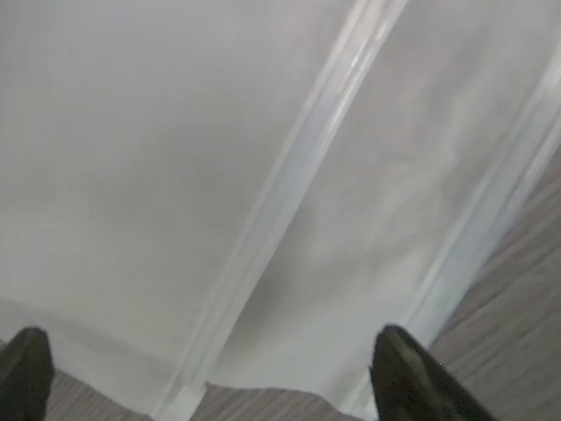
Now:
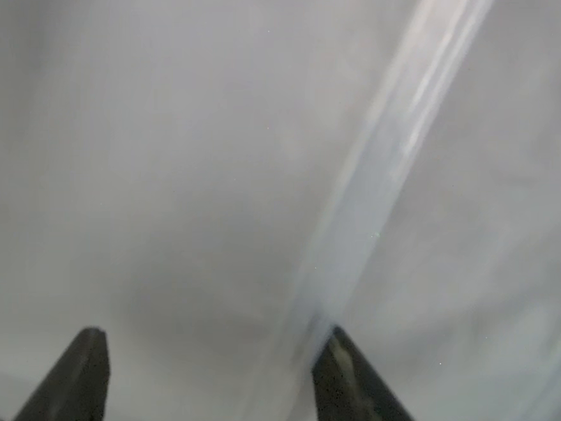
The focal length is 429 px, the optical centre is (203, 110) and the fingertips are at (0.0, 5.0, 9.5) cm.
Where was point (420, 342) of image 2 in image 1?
[334, 274]
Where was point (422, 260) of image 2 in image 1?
[337, 213]
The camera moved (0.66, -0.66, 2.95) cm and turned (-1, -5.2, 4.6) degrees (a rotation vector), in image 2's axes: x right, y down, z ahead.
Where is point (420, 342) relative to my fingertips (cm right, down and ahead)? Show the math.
Same point in image 1: (334, 274)
Lens distortion: small
Corrected for the turn = (334, 274) rotated by (1, 5.2, -4.6) degrees = (390, 258)
Disparity in y = 258 - 342 = -84 px
Pixels from centre = 258 - 110 = 148 px
Depth = (focal length × move down - pixels from centre × move ahead) / disparity = (429 × (-0.66) - 148 × 2.95) / (-84) = (-283.14 - 436.6) / (-84) = -719.74 / (-84) = 8.6 cm
Right of the camera ≈ 4.3 cm
Down from the camera ≈ 4.4 cm
From the fingertips = (right, down, depth) - fingertips = (4.3, 4.4, 8.6) - (0.0, 5.0, 9.5) = (4.3, -0.6, -0.9) cm
If I closed now, would that point be between the fingertips? maybe
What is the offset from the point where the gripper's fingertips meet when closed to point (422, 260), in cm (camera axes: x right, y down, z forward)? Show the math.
Same point in image 1: (337, 213)
Lens distortion: small
Corrected for the turn = (337, 213) rotated by (1, 5.2, -4.6) degrees = (388, 196)
Disparity in y = 196 - 260 = -64 px
Pixels from centre = 196 - 110 = 86 px
Depth = (focal length × move down - pixels from centre × move ahead) / disparity = (429 × (-0.66) - 86 × 2.95) / (-64) = (-283.14 - 253.7) / (-64) = -536.84 / (-64) = 8.4 cm
Right of the camera = (x - centre x) × depth / focal length = (422 - 203) × 8.4 / 429 = 4.3 cm
Down from the camera = (y - centre y) × depth / focal length = (260 - 110) × 8.4 / 429 = 2.9 cm
From the fingertips = (right, down, depth) - fingertips = (4.3, 2.9, 8.4) - (0.0, 5.0, 9.5) = (4.3, -2.1, -1.1) cm
If I closed now, would that point be between the fingertips? no
